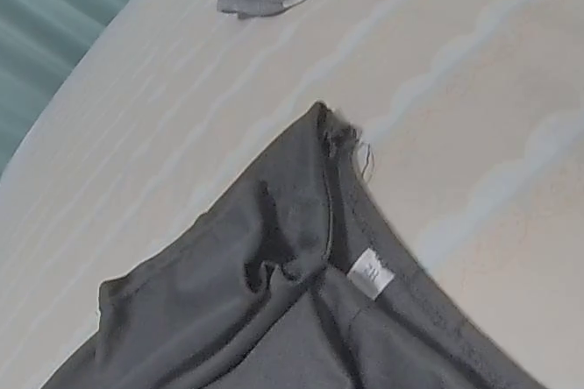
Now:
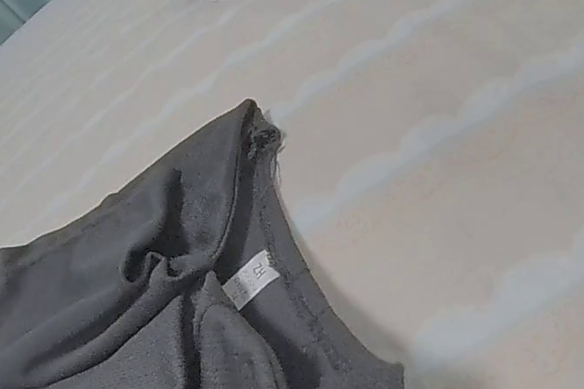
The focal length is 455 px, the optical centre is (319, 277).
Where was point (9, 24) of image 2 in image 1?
[57, 74]
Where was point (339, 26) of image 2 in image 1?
[419, 25]
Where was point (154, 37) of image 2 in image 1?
[213, 66]
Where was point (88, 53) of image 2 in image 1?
[145, 93]
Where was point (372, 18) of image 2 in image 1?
[453, 11]
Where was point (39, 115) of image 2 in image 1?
[109, 163]
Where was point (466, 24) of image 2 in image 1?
[561, 4]
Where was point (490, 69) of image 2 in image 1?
out of view
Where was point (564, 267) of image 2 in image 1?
out of view
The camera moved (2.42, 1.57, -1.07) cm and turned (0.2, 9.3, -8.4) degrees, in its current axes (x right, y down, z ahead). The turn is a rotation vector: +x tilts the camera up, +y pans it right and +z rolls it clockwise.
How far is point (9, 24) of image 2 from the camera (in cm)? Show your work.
Match in image 1: (57, 74)
Lens distortion: too large to triangulate
Depth by eye ≈ 127.9 cm
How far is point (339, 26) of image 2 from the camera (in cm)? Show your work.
Match in image 1: (419, 25)
Lens distortion: too large to triangulate
Depth by eye ≈ 23.7 cm
